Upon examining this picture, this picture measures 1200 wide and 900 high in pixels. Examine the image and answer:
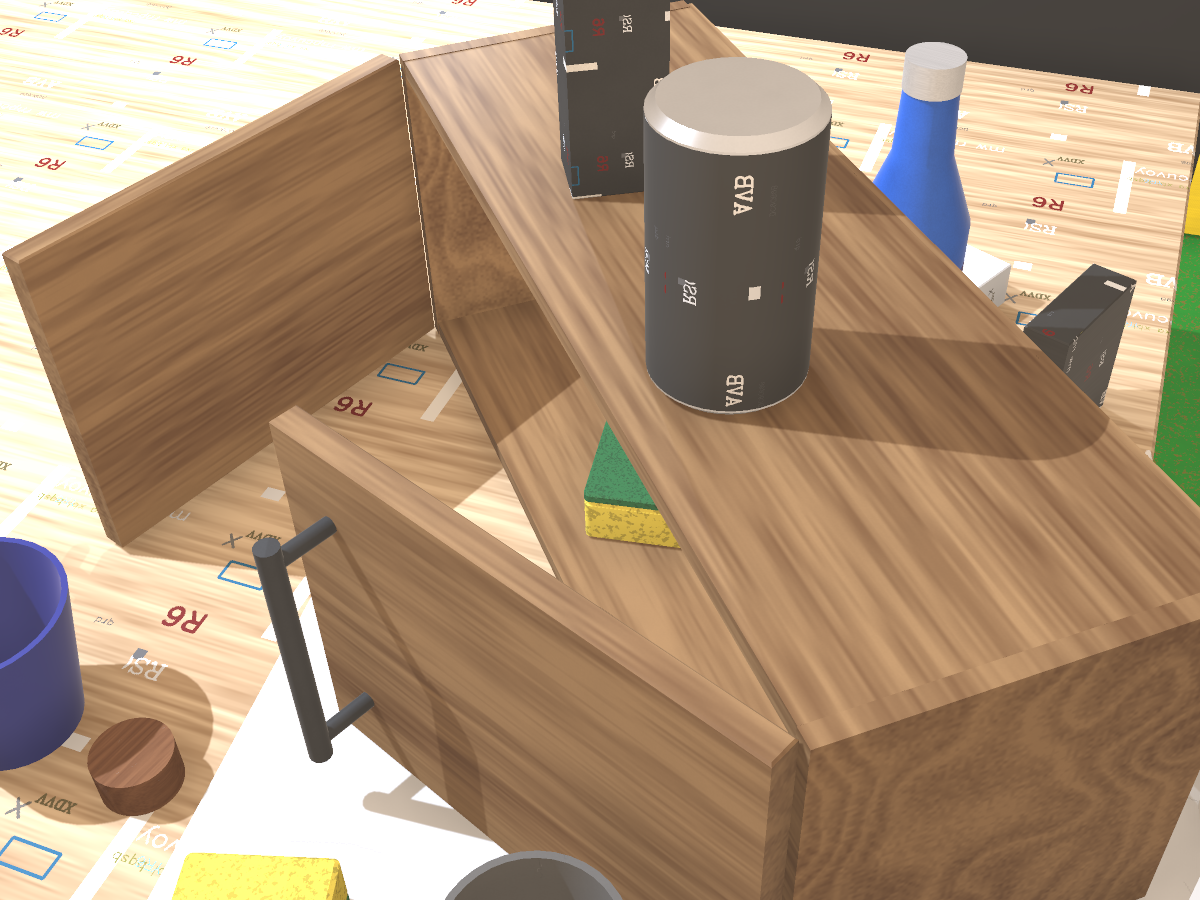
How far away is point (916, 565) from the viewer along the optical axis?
48.7 cm

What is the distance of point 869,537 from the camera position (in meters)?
0.497

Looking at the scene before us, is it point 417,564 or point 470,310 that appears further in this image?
point 470,310

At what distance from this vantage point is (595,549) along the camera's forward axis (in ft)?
2.457

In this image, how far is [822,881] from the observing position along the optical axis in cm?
48.6

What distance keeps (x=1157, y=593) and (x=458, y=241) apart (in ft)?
1.694

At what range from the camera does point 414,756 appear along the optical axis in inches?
25.14

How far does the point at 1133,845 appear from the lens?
0.561 m

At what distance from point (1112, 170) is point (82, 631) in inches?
30.83

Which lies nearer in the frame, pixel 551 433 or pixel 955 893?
pixel 955 893

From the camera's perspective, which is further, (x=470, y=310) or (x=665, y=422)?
(x=470, y=310)

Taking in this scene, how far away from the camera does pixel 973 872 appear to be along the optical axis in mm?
524

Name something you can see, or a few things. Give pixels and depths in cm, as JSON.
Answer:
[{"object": "cylinder", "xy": [136, 766], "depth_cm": 64.0}]

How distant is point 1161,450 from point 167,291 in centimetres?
141.6

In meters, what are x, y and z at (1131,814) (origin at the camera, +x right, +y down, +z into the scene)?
(0.206, 0.141, 0.542)

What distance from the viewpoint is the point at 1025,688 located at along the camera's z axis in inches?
17.81

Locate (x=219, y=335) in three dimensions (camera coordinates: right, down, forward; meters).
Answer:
(-0.207, -0.062, 0.763)

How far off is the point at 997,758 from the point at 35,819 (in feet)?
1.429
